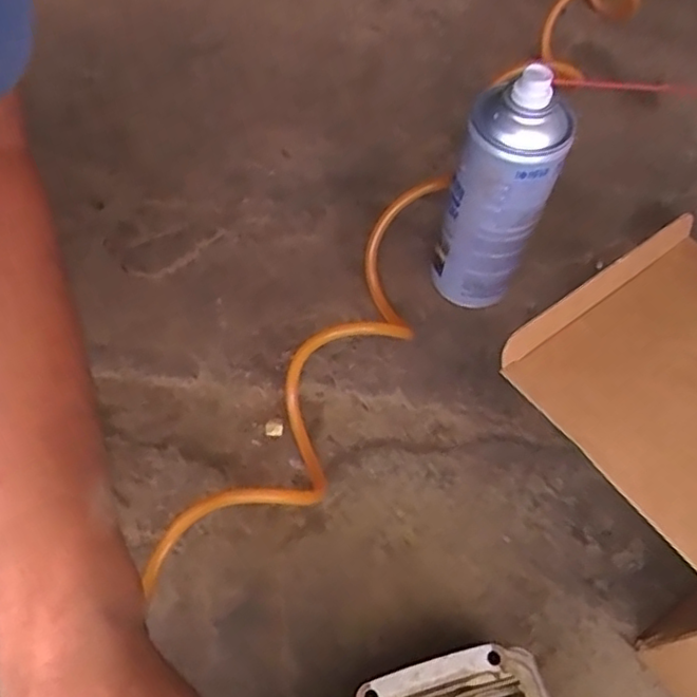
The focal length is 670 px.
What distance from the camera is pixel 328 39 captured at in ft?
2.176

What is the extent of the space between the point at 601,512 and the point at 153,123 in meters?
0.494

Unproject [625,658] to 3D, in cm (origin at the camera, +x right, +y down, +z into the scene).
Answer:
(16.6, 18.5, 40.3)

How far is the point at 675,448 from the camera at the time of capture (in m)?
0.348

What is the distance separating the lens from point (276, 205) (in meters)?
0.557

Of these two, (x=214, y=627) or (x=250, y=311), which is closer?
(x=214, y=627)

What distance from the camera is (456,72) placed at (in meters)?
0.650

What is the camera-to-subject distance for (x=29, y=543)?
255 mm

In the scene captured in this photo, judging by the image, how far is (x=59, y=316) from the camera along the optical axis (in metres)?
0.313

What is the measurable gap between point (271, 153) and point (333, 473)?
291 mm

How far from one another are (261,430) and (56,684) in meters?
0.247

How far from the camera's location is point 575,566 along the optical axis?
16.75 inches

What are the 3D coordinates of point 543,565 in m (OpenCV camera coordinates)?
(0.123, 0.137, 0.425)

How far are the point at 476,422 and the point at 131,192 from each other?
34.3 cm

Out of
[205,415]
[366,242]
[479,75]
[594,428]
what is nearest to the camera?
[594,428]

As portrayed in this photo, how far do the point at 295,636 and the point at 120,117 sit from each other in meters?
0.469

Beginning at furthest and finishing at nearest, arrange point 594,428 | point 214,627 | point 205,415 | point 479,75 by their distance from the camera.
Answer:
point 479,75 → point 205,415 → point 214,627 → point 594,428

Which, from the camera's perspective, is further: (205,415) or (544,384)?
(205,415)

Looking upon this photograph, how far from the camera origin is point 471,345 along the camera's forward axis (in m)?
0.511

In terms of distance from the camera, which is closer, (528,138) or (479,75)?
(528,138)

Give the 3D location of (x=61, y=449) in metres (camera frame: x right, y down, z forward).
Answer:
(-0.121, 0.043, 0.284)

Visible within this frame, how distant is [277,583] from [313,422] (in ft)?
0.374

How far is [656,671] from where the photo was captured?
0.391 m
